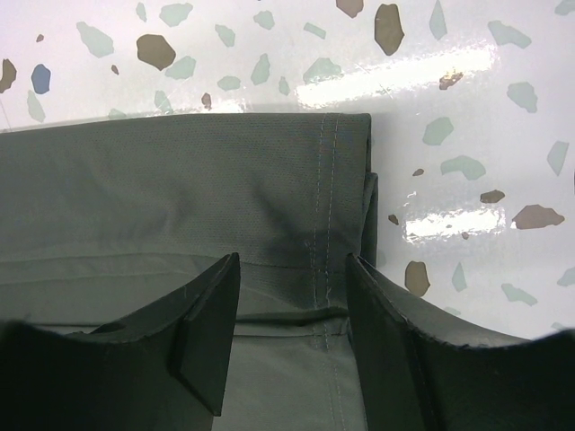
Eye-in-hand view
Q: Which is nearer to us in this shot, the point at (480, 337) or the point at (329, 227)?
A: The point at (480, 337)
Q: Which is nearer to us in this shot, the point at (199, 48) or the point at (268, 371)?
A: The point at (199, 48)
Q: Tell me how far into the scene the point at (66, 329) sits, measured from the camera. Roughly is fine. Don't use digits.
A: Twenty-three centimetres
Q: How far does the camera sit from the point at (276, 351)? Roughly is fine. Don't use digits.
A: Twenty centimetres
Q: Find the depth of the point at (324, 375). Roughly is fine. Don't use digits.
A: Twenty centimetres
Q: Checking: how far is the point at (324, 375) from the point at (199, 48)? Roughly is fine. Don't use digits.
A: Nineteen centimetres
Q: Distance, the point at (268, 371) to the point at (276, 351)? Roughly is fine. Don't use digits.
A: Two centimetres
